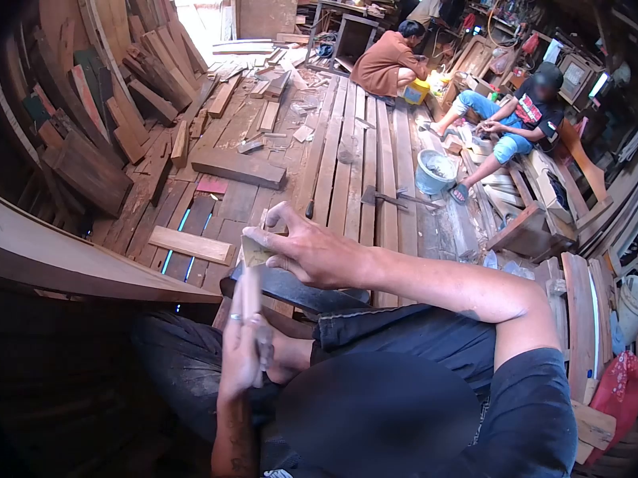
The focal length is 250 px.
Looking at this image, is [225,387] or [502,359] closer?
[502,359]

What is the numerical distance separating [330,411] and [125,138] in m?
1.713

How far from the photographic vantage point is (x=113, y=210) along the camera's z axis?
103.8cm

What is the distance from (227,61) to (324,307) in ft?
8.605

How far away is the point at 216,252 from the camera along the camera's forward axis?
41.85 inches

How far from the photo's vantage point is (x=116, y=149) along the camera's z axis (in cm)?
109.0

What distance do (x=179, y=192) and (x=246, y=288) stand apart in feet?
3.782

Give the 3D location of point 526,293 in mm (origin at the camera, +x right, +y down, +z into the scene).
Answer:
(248, 66, 211)

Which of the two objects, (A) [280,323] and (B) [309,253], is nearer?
(B) [309,253]

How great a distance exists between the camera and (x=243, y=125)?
150.1 cm

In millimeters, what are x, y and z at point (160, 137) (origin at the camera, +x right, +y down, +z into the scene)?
(-1105, -696, 1332)

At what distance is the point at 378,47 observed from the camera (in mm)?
1455

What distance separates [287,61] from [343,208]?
1.885 m

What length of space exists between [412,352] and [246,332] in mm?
231

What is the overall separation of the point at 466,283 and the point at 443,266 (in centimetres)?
3.7

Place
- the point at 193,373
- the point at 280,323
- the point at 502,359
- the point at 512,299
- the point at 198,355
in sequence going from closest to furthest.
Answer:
1. the point at 502,359
2. the point at 512,299
3. the point at 193,373
4. the point at 198,355
5. the point at 280,323

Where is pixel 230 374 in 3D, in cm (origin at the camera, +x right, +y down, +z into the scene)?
(-12.8, 19.2, 29.3)

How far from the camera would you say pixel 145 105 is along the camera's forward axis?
133.8cm

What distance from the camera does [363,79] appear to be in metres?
1.680

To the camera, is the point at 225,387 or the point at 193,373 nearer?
the point at 225,387

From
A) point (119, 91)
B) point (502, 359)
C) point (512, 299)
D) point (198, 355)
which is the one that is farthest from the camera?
point (119, 91)

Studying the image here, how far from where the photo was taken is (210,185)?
1.266 m

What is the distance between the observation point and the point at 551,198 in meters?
0.914
